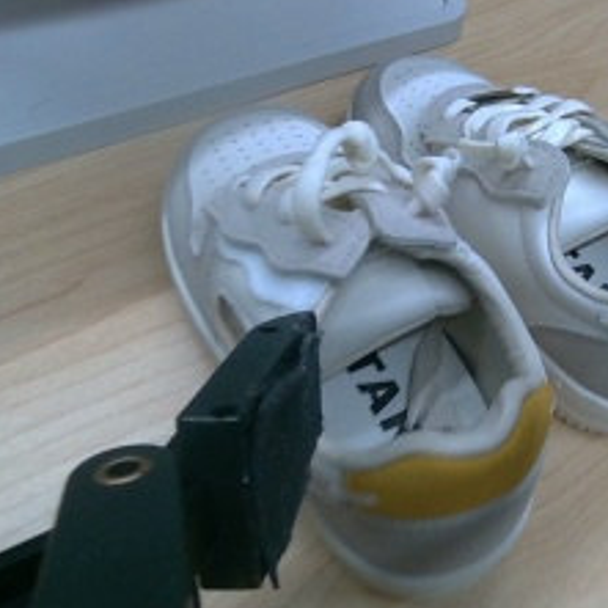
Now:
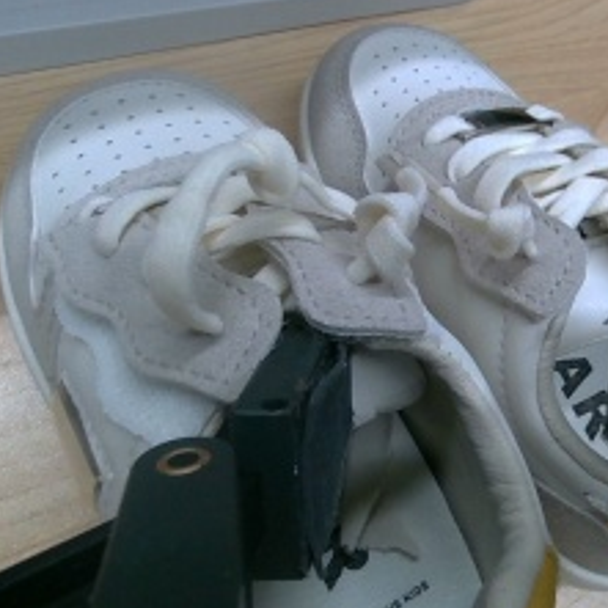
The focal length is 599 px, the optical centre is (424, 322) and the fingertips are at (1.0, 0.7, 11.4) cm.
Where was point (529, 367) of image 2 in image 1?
[541, 237]
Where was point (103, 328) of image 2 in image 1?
[251, 251]
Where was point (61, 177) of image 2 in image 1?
[210, 173]
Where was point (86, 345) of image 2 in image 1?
[240, 263]
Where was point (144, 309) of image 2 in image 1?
[280, 235]
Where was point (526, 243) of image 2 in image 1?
[525, 156]
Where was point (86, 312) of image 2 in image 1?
[240, 242]
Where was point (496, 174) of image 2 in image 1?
[497, 123]
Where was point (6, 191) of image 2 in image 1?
[169, 189]
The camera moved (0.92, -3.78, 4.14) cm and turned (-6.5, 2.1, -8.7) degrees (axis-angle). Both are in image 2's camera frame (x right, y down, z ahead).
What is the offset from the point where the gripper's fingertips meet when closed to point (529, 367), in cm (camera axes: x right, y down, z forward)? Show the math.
Same point in image 1: (541, 237)
Lens distortion: small
Without the rotation = (541, 237) rotated by (6.5, -2.1, 8.7) degrees = (537, 185)
Disparity in y = 185 - 367 = -182 px
Pixels from centre = 185 - 322 = -137 px
Depth = (focal length * move down - pixels from centre * move ahead) / disparity = (599 * (-3.78) - (-137) * 4.14) / (-182) = (-2264.22 - (-567.18)) / (-182) = -1697.04 / (-182) = 9.3 cm
Right of the camera = (x - centre x) * depth / focal length = (529 - 424) * 9.3 / 599 = 1.6 cm
Down from the camera = (y - centre y) * depth / focal length = (367 - 322) * 9.3 / 599 = 0.7 cm
From the fingertips = (right, down, depth) - fingertips = (1.6, 0.7, 9.3) - (1.0, 0.7, 11.4) = (0.6, 0.0, -2.1) cm
Between the fingers? yes
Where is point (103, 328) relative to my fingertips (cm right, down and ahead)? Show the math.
Same point in image 1: (251, 251)
Lens distortion: small
Without the rotation = (251, 251) rotated by (6.5, -2.1, 8.7) degrees = (241, 152)
Disparity in y = 152 - 328 = -176 px
Pixels from centre = 152 - 322 = -170 px
Depth = (focal length * move down - pixels from centre * move ahead) / disparity = (599 * (-3.78) - (-170) * 4.14) / (-176) = (-2264.22 - (-703.8)) / (-176) = -1560.42 / (-176) = 8.9 cm
Right of the camera = (x - centre x) * depth / focal length = (103 - 424) * 8.9 / 599 = -4.8 cm
Down from the camera = (y - centre y) * depth / focal length = (328 - 322) * 8.9 / 599 = 0.1 cm
From the fingertips = (right, down, depth) - fingertips = (-4.8, 0.1, 8.9) - (1.0, 0.7, 11.4) = (-5.8, -0.6, -2.5) cm
Between the fingers? no
